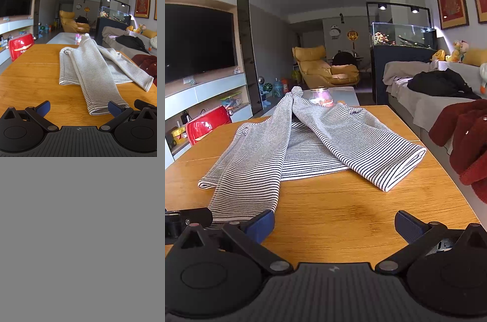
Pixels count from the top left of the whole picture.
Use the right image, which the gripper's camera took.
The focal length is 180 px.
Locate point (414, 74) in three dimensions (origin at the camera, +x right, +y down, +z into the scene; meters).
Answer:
(1.079, -1.091, 1.922)

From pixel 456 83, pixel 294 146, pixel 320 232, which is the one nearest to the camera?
pixel 320 232

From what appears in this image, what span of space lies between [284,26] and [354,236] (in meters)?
5.918

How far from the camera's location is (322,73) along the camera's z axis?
224.5 cm

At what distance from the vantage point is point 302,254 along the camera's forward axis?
5.67 inches

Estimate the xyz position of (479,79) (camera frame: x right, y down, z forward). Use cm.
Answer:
(126.4, -70.4, 102.1)

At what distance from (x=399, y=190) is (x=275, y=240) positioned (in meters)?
0.145

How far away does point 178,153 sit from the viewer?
1332 millimetres

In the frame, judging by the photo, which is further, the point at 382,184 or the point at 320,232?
the point at 382,184

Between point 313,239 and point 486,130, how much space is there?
0.627 metres

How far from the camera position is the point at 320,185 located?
0.737ft

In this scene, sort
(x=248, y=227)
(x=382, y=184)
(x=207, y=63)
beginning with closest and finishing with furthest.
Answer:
1. (x=248, y=227)
2. (x=382, y=184)
3. (x=207, y=63)

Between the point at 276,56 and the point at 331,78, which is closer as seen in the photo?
the point at 331,78

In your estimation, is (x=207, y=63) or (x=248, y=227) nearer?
(x=248, y=227)

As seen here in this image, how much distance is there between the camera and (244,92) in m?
2.579

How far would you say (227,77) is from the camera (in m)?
2.065

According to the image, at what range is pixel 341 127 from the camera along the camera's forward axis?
32.6 cm

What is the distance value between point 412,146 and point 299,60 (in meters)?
2.745

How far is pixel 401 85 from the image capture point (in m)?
1.575

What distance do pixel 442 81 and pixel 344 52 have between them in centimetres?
306.8

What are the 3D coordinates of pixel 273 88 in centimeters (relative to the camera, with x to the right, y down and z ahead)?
(-117.1, -161.5, 382.3)

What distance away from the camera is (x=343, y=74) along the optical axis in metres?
2.317

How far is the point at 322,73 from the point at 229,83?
1.282m
